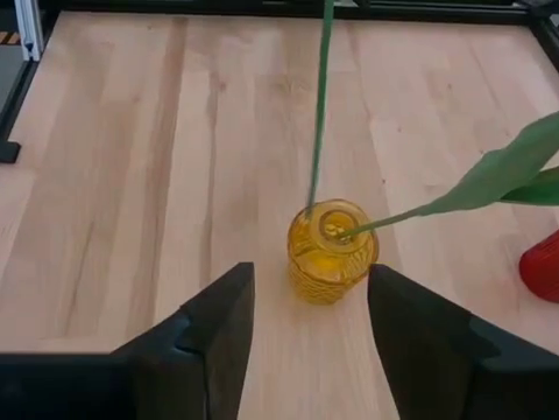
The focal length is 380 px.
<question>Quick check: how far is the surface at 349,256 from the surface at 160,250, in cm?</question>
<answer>~18.9 centimeters.</answer>
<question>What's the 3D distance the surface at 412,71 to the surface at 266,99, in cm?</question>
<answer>~21.4 centimeters.</answer>
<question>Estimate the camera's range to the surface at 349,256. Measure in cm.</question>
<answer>~27.4 centimeters.</answer>
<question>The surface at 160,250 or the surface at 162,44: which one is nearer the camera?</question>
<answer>The surface at 160,250.</answer>
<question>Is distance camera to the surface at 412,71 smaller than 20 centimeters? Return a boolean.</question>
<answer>False</answer>
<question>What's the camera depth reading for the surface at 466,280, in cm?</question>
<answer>~36.9 centimeters.</answer>
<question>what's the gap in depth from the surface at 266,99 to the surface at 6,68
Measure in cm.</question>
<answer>~117.2 centimeters.</answer>
